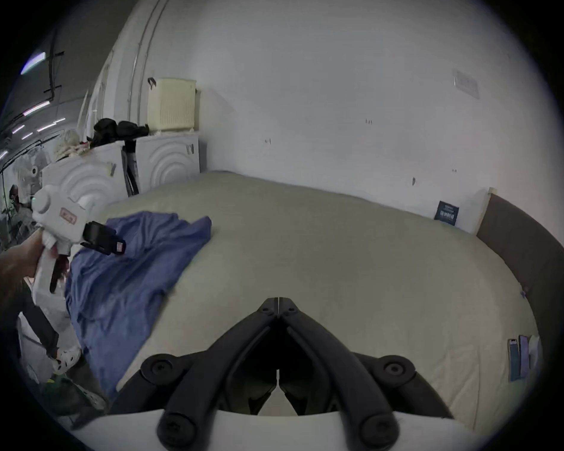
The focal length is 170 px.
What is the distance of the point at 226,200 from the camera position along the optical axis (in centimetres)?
68.4

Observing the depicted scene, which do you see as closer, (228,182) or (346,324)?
(346,324)

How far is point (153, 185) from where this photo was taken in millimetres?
901

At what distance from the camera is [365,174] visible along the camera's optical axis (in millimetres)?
890

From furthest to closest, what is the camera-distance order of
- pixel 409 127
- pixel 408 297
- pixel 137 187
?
pixel 137 187
pixel 409 127
pixel 408 297

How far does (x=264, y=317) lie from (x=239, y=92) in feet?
4.638

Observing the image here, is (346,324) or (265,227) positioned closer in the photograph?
(346,324)

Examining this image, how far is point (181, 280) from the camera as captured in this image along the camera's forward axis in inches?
11.29

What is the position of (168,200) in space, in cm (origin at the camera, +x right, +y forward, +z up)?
(-50.8, 64.6, 11.1)

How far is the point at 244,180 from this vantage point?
1.035 meters

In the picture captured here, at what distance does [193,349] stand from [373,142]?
1105mm

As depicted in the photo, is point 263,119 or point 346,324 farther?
point 263,119

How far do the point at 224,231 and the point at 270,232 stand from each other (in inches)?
5.25

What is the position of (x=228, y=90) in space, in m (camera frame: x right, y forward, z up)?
(-0.413, 1.004, 1.057)

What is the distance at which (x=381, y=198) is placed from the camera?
90.1 cm

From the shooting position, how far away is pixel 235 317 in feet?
0.774

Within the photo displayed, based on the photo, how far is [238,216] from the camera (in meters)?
0.556

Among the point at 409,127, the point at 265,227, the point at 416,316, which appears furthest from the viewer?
the point at 409,127

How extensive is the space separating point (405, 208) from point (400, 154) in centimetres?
32.6

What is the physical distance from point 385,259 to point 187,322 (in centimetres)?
47.1

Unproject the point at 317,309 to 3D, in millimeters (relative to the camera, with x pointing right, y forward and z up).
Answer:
(60, 263, -143)

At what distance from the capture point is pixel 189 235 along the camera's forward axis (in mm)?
379

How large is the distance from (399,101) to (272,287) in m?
1.102
